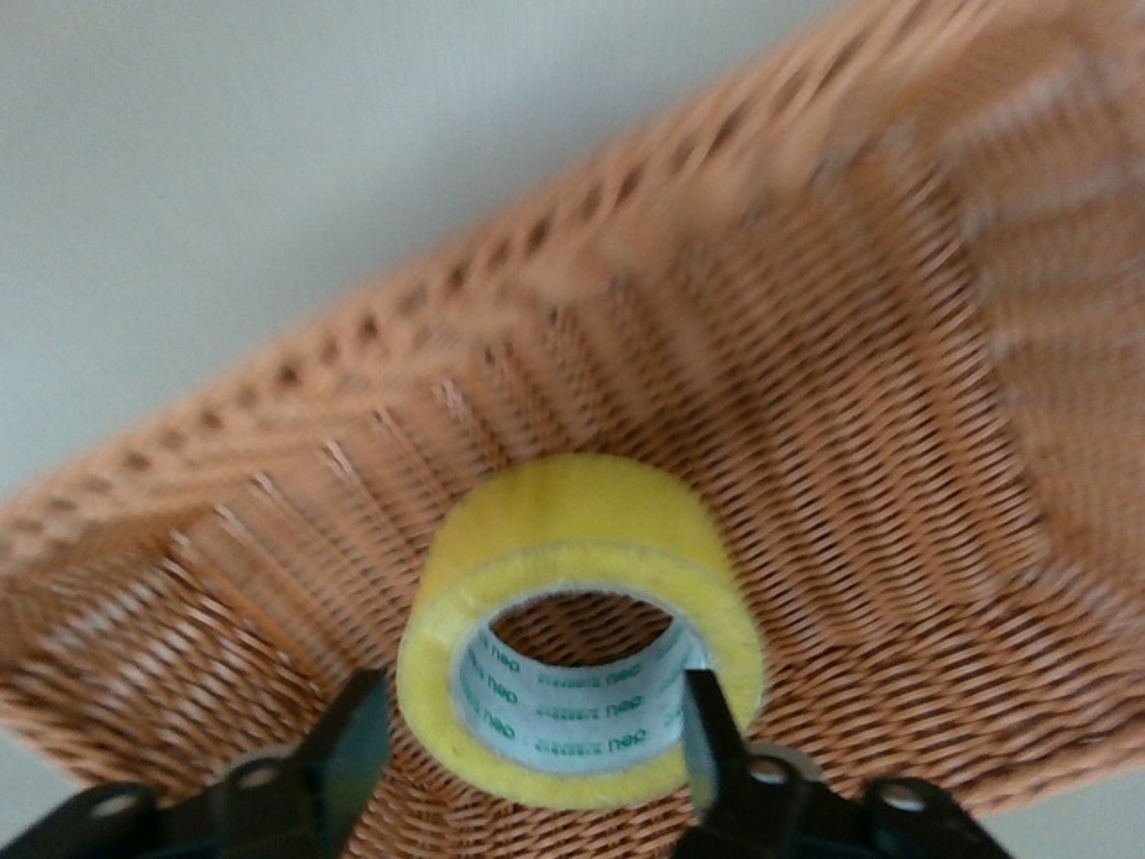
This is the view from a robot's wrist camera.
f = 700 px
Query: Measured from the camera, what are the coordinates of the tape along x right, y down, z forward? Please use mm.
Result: (-15, 101, 235)
